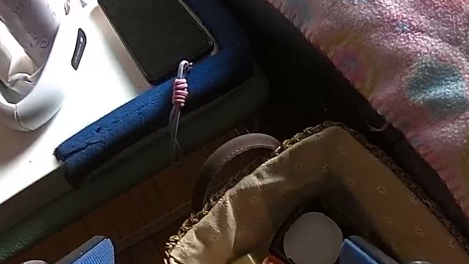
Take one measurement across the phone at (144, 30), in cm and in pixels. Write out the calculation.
Real size ≈ 7.5 cm
Edge pixels: (123, 44), (184, 5)
Apparent size = √((184 - 123)² + (44 - 5)²) = 72 px
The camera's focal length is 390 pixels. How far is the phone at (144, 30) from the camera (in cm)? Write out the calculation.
Distance from the camera = focal length · real size / apparent size = 390 · 7.5 / 72 = 40.6 cm
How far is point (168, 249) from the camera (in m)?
0.28
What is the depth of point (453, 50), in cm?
24.9
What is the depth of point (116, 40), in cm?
39.1
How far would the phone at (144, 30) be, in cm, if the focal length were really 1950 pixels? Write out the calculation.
Distance from the camera = focal length · real size / apparent size = 1950 · 7.5 / 72 = 203.1 cm
